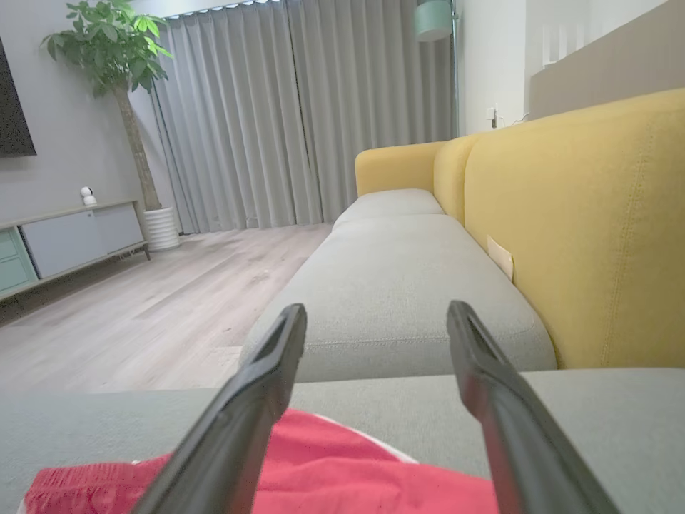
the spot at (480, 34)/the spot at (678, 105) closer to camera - the spot at (678, 105)
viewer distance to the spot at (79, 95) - 2.95 meters
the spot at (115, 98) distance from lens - 3.31 meters
